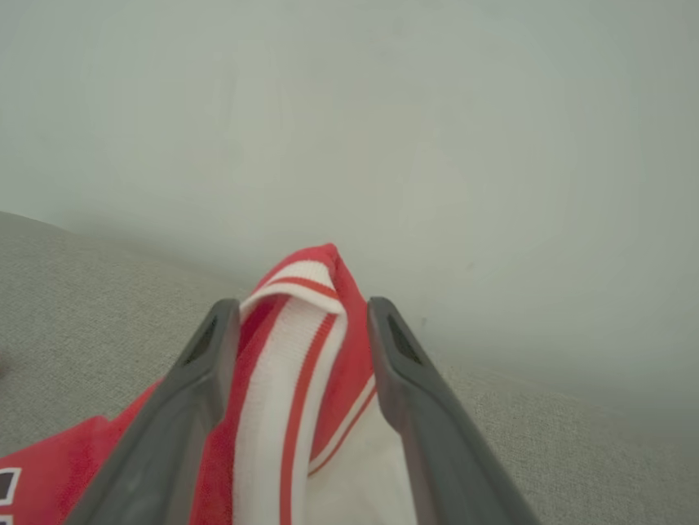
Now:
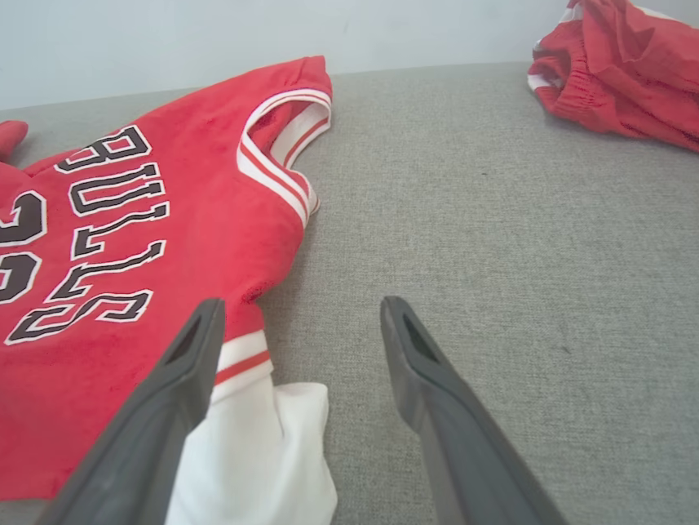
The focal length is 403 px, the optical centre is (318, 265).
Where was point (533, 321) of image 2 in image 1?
out of view
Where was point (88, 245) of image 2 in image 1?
out of view
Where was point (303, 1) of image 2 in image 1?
[325, 209]
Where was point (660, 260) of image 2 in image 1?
out of view
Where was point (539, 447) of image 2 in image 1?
out of view
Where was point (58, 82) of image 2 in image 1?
[4, 163]
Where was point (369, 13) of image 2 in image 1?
[401, 253]
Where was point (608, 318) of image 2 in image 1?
out of view
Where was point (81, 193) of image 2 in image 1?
out of view
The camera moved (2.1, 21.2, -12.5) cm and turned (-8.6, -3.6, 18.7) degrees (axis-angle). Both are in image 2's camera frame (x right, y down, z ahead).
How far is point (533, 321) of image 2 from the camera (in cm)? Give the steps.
Same point in image 1: out of view, so can't triangulate
Depth ≈ 16.9 cm
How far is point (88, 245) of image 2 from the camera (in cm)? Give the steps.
Same point in image 1: out of view, so can't triangulate
Depth ≈ 23.0 cm
